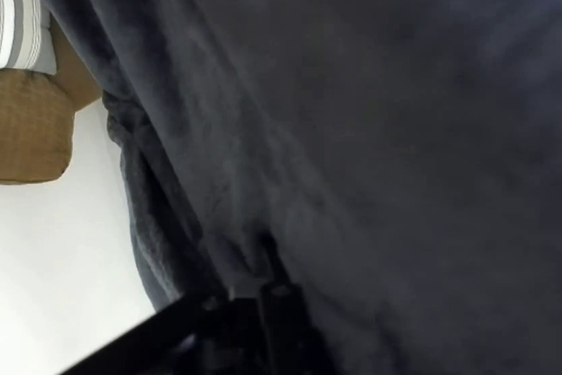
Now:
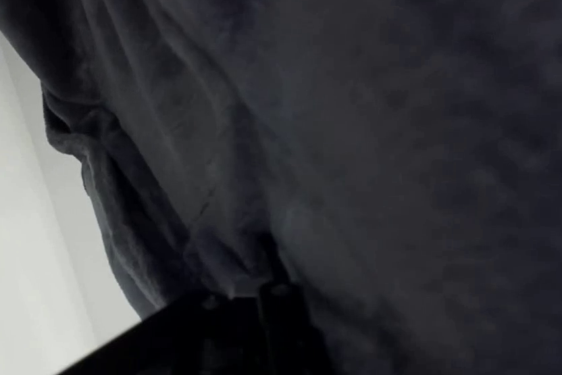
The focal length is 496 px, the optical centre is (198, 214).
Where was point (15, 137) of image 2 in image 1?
[120, 245]
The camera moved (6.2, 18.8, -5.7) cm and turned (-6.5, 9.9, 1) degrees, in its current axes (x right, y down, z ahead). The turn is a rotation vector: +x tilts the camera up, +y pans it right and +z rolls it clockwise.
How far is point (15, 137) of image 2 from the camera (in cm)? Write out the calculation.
Match in image 1: (120, 245)
Lens distortion: small
Corrected for the turn = (120, 245) rotated by (6.5, -9.9, -1) degrees = (29, 191)
Parallax in y = 191 - 137 = 54 px
Pixels from centre = 191 - 214 = -23 px
Depth = (focal length * move down - pixels from centre * move ahead) / parallax = (496 * 18.8 - (-23) * (-5.7)) / 54 = (9324.8 - 131.1) / 54 = 9193.7 / 54 = 170.3 cm
